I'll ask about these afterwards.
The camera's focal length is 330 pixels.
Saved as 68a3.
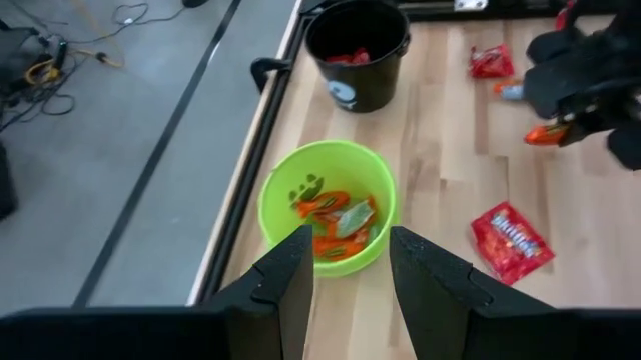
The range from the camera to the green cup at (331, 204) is 430 mm.
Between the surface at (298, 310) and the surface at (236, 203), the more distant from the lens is the surface at (236, 203).
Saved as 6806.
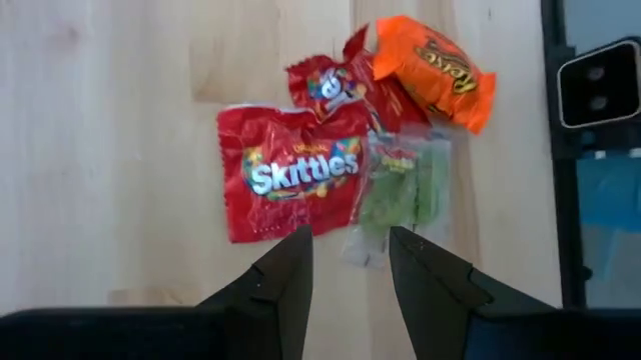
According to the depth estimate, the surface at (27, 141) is 149 mm from the camera.
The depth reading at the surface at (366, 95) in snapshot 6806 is 171 mm.
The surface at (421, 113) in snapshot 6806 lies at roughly 187 mm from the camera.
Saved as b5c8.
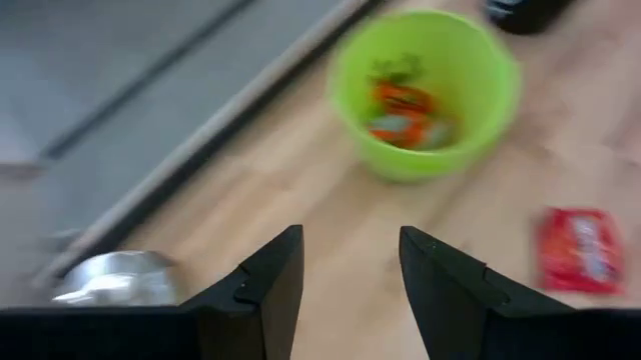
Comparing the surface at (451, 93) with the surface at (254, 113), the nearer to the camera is the surface at (451, 93).
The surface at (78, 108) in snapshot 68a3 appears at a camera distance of 2065 mm.
